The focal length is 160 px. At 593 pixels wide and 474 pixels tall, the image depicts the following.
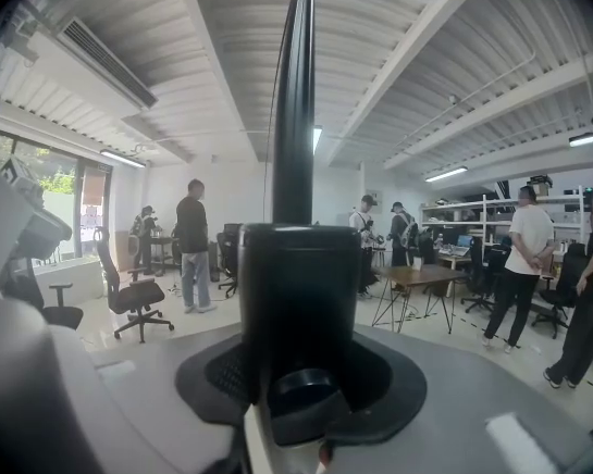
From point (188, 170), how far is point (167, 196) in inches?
33.80

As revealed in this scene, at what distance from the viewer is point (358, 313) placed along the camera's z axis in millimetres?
2000

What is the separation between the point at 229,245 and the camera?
7.799ft

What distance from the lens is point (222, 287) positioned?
280.7 cm

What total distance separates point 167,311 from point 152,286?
1.827 feet

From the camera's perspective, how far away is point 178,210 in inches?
71.08

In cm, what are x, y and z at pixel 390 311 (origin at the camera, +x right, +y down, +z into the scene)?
(129.0, 103.5, 196.2)

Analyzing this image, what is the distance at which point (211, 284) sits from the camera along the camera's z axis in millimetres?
2946

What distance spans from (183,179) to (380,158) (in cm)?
481.4

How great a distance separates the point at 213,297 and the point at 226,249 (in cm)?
80.9

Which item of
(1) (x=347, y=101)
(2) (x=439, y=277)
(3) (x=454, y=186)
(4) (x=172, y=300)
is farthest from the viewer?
(3) (x=454, y=186)

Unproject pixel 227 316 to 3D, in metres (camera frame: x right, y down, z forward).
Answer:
(-0.871, 1.004, 1.877)

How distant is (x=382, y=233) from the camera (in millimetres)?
3692

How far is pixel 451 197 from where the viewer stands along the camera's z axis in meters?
3.760

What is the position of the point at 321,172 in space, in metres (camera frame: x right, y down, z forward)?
(0.595, -1.567, 3.798)

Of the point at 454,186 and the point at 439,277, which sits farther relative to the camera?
the point at 454,186

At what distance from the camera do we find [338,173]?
383.1 cm

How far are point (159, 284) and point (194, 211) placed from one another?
1919mm

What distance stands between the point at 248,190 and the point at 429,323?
4101 mm

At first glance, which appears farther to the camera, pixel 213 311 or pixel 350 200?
pixel 350 200

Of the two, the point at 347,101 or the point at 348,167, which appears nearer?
the point at 347,101

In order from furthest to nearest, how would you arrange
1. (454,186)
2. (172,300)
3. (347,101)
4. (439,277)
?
(454,186)
(172,300)
(347,101)
(439,277)

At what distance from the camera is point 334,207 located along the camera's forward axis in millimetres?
3820
